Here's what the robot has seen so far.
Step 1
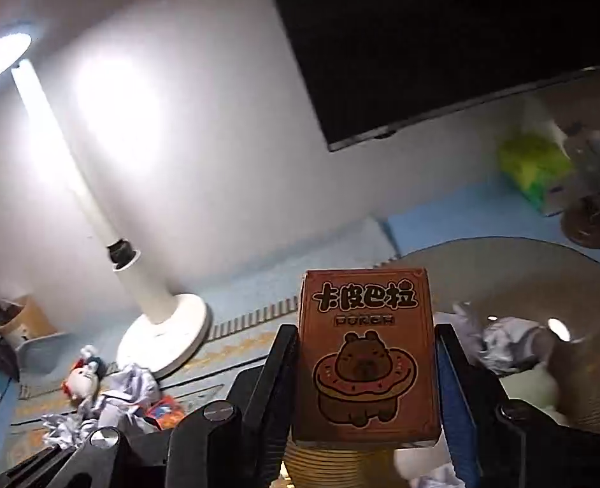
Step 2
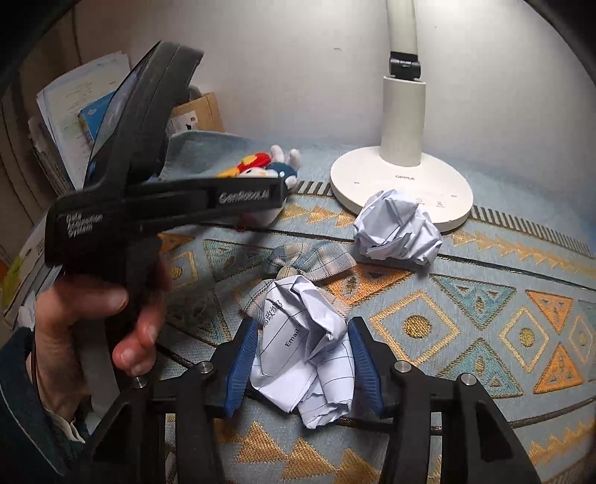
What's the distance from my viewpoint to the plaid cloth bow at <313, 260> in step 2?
15.6 centimetres
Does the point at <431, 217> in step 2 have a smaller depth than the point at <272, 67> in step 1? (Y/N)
Y
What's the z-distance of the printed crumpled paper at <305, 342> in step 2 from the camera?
10.6 centimetres
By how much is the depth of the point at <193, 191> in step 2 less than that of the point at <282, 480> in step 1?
20.3 centimetres
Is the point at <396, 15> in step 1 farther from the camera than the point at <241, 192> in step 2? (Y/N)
Y
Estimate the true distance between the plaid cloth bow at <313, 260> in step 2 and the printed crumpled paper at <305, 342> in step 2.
6.4 centimetres
